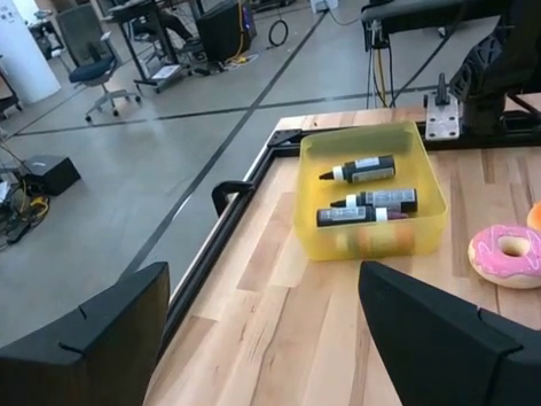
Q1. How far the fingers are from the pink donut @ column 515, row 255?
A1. 43.5 centimeters

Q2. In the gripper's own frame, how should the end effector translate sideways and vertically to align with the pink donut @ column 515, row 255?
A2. right: 30.8 centimeters and down: 13.4 centimeters

